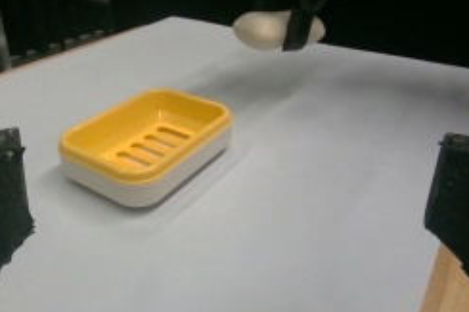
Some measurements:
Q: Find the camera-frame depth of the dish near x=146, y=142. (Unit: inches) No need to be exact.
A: I'd say 14 inches.
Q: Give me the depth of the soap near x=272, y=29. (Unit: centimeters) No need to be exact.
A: Its depth is about 38 centimeters.
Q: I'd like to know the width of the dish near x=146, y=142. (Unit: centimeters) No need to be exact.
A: Probably around 14 centimeters.
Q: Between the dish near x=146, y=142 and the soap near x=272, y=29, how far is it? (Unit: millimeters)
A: About 155 millimeters.
